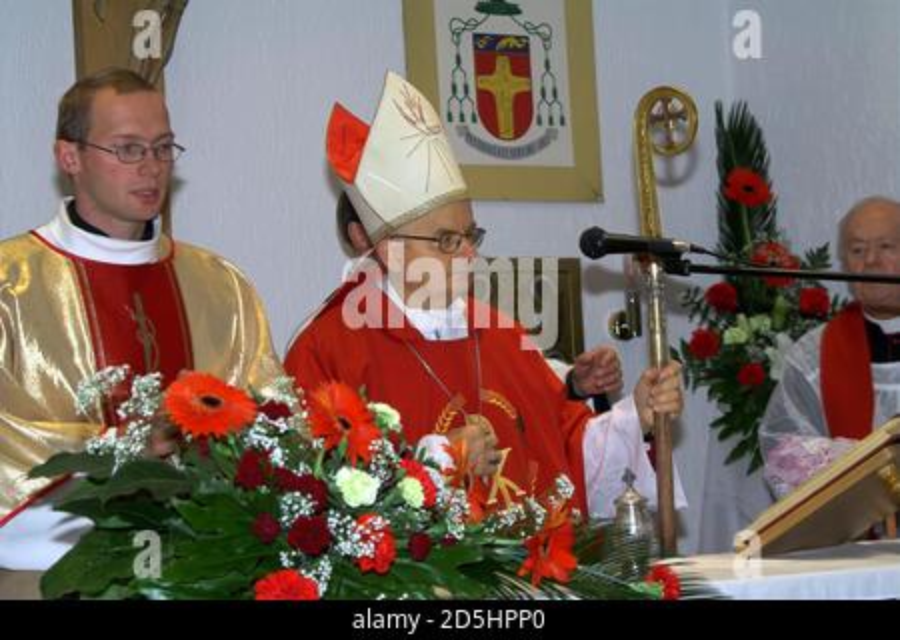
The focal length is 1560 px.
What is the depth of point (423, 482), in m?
2.37
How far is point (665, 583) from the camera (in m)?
2.68
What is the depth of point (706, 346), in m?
6.24
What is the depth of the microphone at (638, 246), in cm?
324.4
